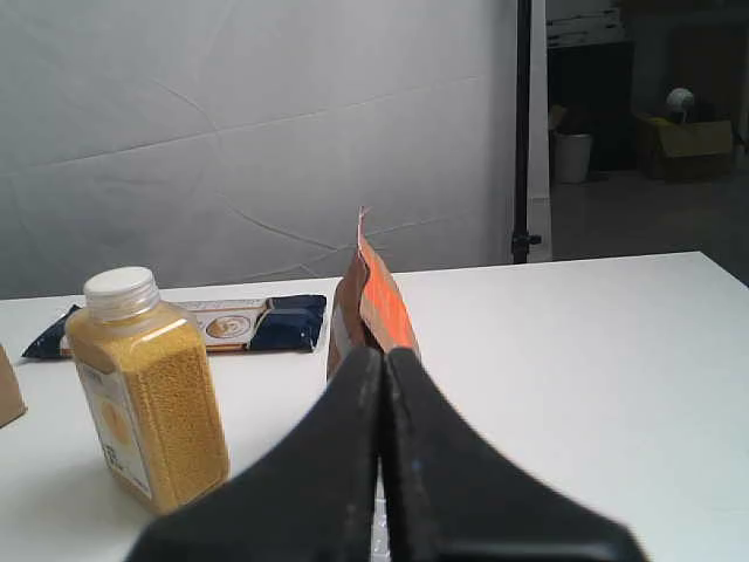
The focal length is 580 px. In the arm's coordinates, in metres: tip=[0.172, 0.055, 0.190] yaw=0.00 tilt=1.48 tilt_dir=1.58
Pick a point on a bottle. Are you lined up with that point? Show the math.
Bottle: at (138, 348)
Where the gripper would land if it went straight down: below the picture
Error right in the picture ≈ -0.149 m
Error up in the picture ≈ 0.198 m
Picture right, in the arm's axes = (cos(yaw), sin(yaw)) = (cos(0.00), sin(0.00)) = (1.000, 0.000)
Picture up, in the arm's axes = (-sin(yaw), cos(yaw)) = (0.000, 1.000)
Move = error right × picture right + error up × picture up = -0.149 × (1.000, 0.000) + 0.198 × (0.000, 1.000) = (-0.149, 0.198) m
Goal = tip + move = (0.172, 0.055) + (-0.149, 0.198) = (0.023, 0.253) m
Distance to move = √((-0.149)² + 0.198²) = 0.248 m
Lined up (within 0.02 m)? 0.248 ≥ 0.02, so no
